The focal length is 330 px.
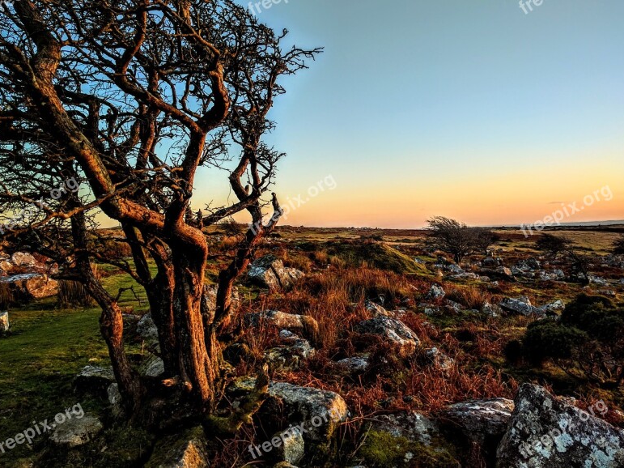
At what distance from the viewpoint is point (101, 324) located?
3.81 metres

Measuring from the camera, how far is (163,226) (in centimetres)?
367

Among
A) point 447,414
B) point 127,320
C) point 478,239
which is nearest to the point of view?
point 447,414

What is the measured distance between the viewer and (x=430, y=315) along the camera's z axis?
10.4m

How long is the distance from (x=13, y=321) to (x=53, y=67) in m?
7.39

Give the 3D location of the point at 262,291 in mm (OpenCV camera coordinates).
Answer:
(-1750, 2025, 11798)

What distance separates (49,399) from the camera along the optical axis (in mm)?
4257

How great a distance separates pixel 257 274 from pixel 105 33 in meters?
9.75

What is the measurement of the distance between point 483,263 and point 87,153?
29132 millimetres

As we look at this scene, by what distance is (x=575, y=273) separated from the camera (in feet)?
67.6

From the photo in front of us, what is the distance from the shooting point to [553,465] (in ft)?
9.82

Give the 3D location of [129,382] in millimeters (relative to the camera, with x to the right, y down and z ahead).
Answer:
(-2126, 1735, 3888)

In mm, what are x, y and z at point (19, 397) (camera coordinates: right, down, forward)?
(-3702, 2072, 4210)

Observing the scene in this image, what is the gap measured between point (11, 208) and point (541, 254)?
145 ft

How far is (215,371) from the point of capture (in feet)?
14.6

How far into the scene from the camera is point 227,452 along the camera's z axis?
359 centimetres

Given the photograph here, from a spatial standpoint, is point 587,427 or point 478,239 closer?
point 587,427

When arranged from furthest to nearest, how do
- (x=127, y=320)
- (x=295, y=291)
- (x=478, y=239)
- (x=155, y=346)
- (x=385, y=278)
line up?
(x=478, y=239)
(x=385, y=278)
(x=295, y=291)
(x=127, y=320)
(x=155, y=346)

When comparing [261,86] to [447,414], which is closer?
[447,414]

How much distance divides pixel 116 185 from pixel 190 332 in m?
1.98

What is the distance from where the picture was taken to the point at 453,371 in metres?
5.61

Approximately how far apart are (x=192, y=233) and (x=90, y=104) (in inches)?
78.8

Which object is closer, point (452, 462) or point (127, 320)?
point (452, 462)
